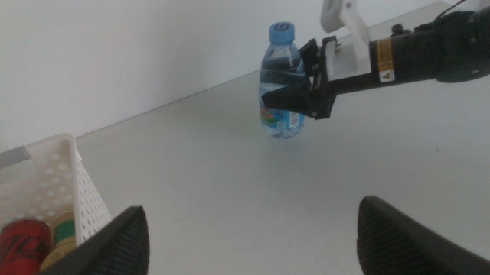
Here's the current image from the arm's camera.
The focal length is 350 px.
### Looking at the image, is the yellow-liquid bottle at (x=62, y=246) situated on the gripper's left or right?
left

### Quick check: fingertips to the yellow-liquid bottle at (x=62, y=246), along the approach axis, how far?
approx. 0.211 m

